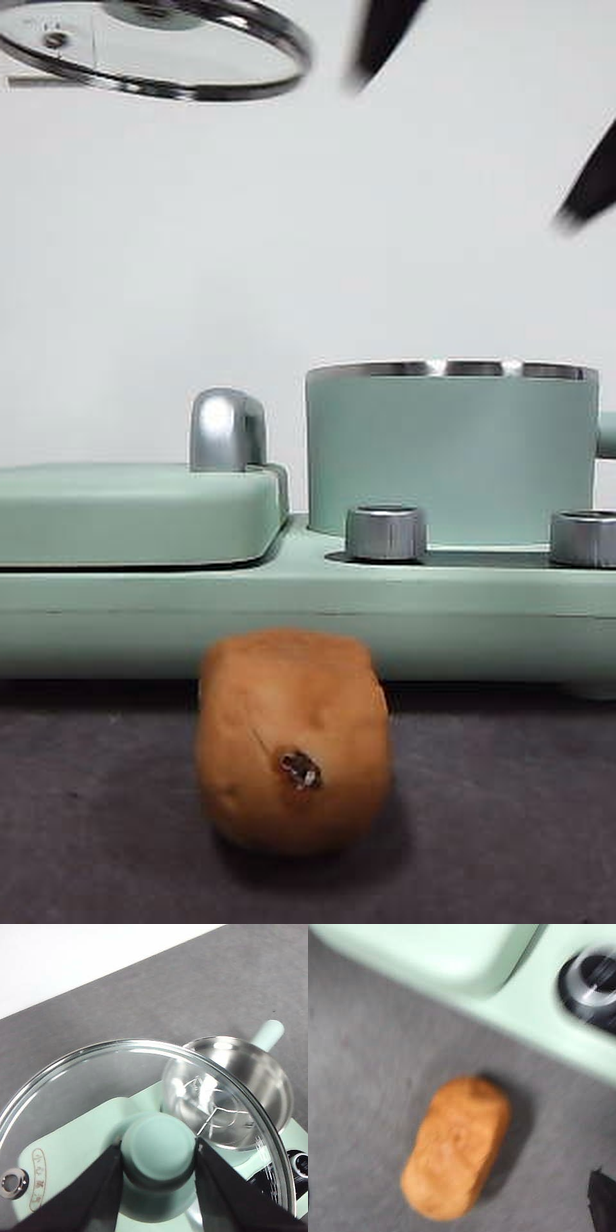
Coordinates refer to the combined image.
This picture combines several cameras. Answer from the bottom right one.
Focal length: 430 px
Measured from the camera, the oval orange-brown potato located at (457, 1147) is 255 millimeters away.
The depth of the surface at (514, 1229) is 283 millimeters.
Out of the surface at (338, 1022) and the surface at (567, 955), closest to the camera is the surface at (567, 955).
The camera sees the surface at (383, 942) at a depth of 251 millimeters.
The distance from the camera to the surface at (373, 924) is 254 millimeters.
